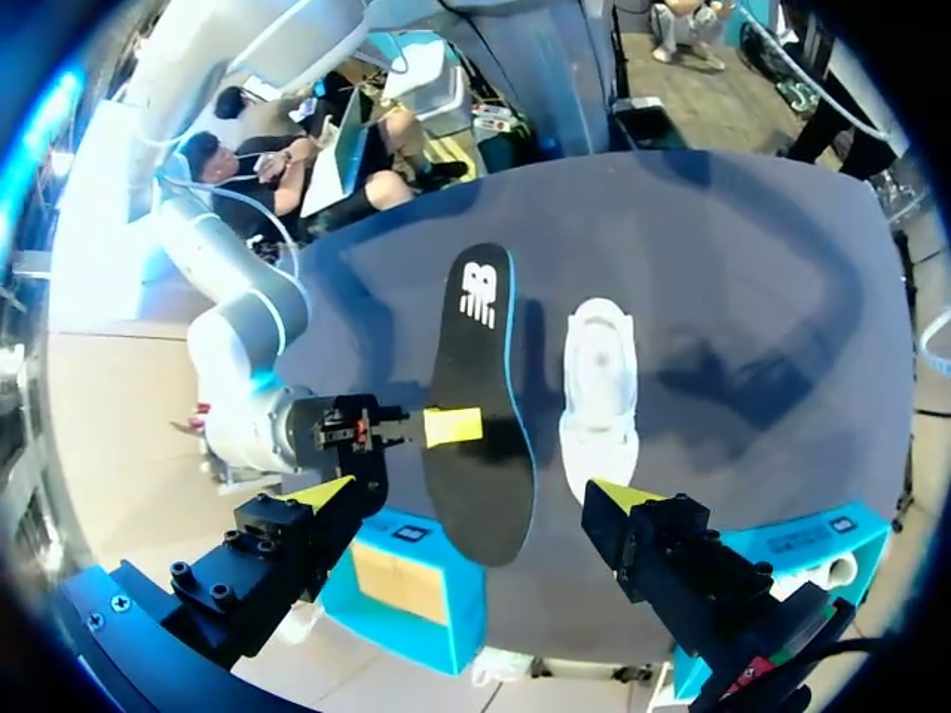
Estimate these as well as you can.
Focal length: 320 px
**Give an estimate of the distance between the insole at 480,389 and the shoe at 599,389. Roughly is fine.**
Somewhere around 19 cm.

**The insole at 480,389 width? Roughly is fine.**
About 6 cm across.

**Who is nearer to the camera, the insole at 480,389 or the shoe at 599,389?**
Closer: the insole

